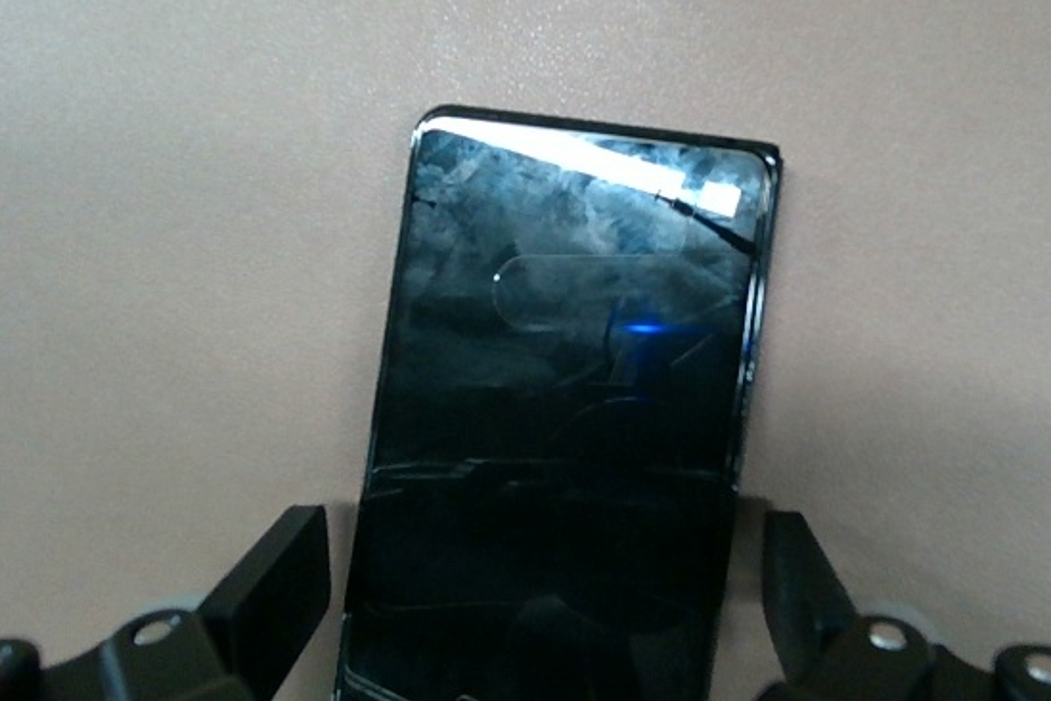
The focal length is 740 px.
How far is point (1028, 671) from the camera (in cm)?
9.5
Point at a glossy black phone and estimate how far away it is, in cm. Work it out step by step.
Pixel: (544, 529)
Edge pixels: (375, 406), (740, 455)
Size in the image = √((740 − 375)² + (455 − 406)²) = 368 px
True size ≈ 7.3 cm
Distance = focal length × true size ÷ size in the image = 740 × 7.3 ÷ 368 = 14.7 cm
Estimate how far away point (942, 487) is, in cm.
14.7
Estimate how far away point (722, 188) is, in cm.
14.3
